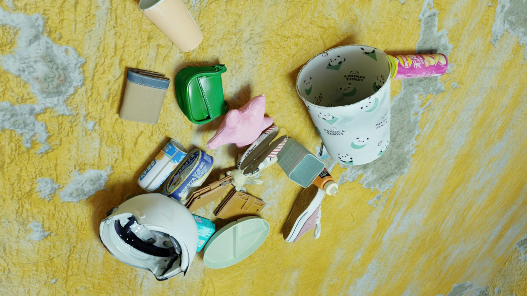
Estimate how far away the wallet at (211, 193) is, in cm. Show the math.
Edge pixels: (185, 205), (232, 180)
Physical size parallel to the image plane ≈ 14.0 cm
Apparent size = √((232 - 185)² + (205 - 180)²) = 53 px
Focal length ≈ 380 px
Depth = focal length · physical size / apparent size = 380 · 14.0 / 53 = 100.4 cm
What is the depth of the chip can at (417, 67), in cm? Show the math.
Edge pixels: (389, 67), (448, 65)
Physical size parallel to the image plane ≈ 17.2 cm
Apparent size = √((448 - 389)² + (67 - 65)²) = 59 px
Depth = focal length · physical size / apparent size = 380 · 17.2 / 59 = 110.8 cm
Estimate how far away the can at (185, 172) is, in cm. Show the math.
Edge pixels: (206, 153), (172, 197)
Physical size parallel to the image plane ≈ 14.2 cm
Apparent size = √((206 - 172)² + (197 - 153)²) = 56 px
Depth = focal length · physical size / apparent size = 380 · 14.2 / 56 = 96.4 cm
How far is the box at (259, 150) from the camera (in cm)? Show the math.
Edge pixels: (285, 135), (245, 174)
Physical size parallel to the image plane ≈ 15.0 cm
Apparent size = √((285 - 245)² + (174 - 135)²) = 56 px
Depth = focal length · physical size / apparent size = 380 · 15.0 / 56 = 101.8 cm
